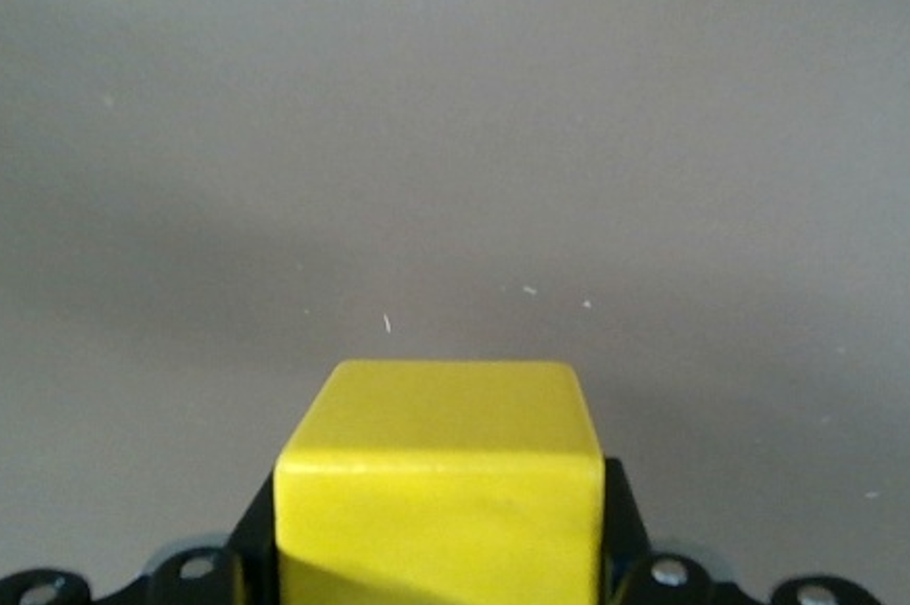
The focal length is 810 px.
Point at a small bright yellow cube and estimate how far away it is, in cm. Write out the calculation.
Pixel: (437, 485)
Edges: (278, 533), (600, 533)
Size in pixels = 600 - 278 = 322 px
True size: about 4.9 cm
Distance from the camera = focal length * true size / size in pixels = 810 * 4.9 / 322 = 12.3 cm
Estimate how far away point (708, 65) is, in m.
0.280
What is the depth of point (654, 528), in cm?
30.5
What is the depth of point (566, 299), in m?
0.294
